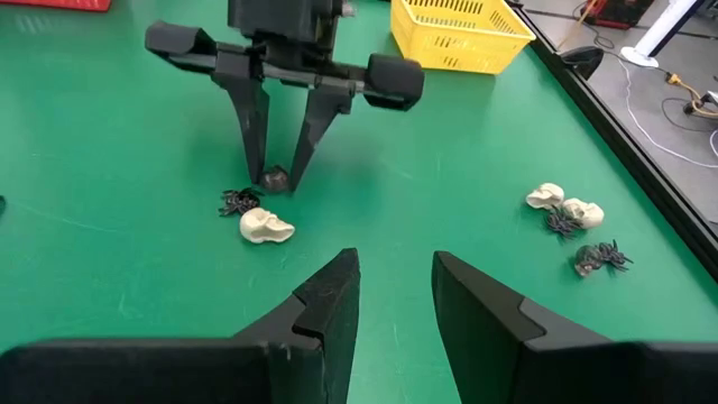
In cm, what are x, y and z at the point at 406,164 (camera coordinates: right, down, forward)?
(3.8, -3.5, 32.5)

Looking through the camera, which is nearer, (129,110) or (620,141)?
(129,110)

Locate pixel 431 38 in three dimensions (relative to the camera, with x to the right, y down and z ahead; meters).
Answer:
(0.074, -0.181, 0.397)

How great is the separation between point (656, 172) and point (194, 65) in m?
0.440

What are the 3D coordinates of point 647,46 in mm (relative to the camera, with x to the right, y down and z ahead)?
(2335, -1293, 2961)

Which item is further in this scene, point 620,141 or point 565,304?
point 620,141

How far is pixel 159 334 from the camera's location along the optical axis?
195 millimetres

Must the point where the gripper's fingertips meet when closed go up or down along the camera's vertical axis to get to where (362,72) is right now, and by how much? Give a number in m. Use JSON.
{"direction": "up", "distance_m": 0.112}

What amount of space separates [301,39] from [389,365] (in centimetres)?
19.3

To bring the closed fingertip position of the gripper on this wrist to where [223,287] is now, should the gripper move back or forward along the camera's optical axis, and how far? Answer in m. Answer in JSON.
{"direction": "forward", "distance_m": 0.110}

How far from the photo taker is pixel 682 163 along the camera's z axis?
6.631 ft

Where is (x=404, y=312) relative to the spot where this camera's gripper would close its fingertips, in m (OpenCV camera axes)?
(0.015, 0.051, 0.123)

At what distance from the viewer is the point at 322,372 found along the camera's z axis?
59mm

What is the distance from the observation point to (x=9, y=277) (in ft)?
0.649

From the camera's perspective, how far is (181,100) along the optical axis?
0.317 metres

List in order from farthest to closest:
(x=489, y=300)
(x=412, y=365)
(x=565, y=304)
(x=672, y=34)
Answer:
(x=672, y=34)
(x=565, y=304)
(x=412, y=365)
(x=489, y=300)

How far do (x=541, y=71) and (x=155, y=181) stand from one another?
490 millimetres

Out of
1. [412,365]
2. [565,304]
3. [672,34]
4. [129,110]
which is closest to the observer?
[412,365]

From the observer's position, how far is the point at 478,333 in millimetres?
70

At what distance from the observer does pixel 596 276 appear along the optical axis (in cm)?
28.6

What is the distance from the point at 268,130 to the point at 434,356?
0.731ft

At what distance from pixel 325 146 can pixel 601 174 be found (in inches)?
11.37

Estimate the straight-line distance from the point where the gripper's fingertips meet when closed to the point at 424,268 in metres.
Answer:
0.154

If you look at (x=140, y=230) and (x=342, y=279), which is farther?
(x=140, y=230)

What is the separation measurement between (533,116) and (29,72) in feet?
1.609

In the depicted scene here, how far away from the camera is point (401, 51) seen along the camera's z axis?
0.446 meters

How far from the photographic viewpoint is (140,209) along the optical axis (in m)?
0.242
